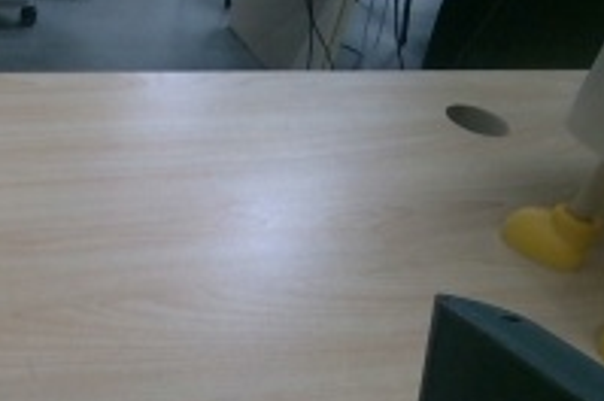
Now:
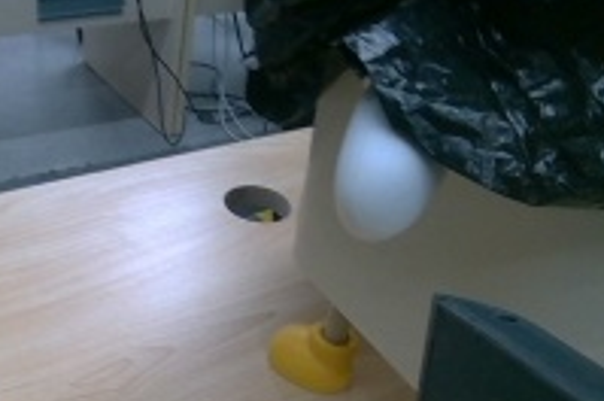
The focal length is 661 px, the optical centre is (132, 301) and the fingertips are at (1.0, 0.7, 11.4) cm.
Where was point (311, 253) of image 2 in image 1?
[592, 120]
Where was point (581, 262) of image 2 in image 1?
out of view
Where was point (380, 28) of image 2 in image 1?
out of view
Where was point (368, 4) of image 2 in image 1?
out of view
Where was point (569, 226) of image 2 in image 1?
out of view
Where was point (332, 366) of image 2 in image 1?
[572, 243]
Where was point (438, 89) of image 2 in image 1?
out of view
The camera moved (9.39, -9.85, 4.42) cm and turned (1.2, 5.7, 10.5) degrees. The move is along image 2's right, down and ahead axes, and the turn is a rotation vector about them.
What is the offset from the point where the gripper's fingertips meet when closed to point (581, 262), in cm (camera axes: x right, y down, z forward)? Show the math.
In image 1: out of view, so can't triangulate
Depth by eye ≈ 19.2 cm
Right of the camera ≈ 13.2 cm
Down from the camera ≈ -1.1 cm
From the fingertips = (right, down, depth) - fingertips = (13.2, -1.1, 19.2) - (1.0, 0.7, 11.4) = (12.2, -1.8, 7.8) cm
If I closed now, would that point be between the fingertips? no
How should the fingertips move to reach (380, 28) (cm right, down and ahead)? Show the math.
In image 1: out of view, so can't triangulate
Depth by eye ≈ 15.7 cm
Right of the camera = (x - centre x) · depth / focal length = (380 - 132) · 15.7 / 661 = 5.9 cm
Down from the camera = (y - centre y) · depth / focal length = (28 - 301) · 15.7 / 661 = -6.5 cm
From the fingertips = (right, down, depth) - fingertips = (5.9, -6.5, 15.7) - (1.0, 0.7, 11.4) = (4.9, -7.2, 4.3) cm
If I closed now, would that point be between the fingertips? no
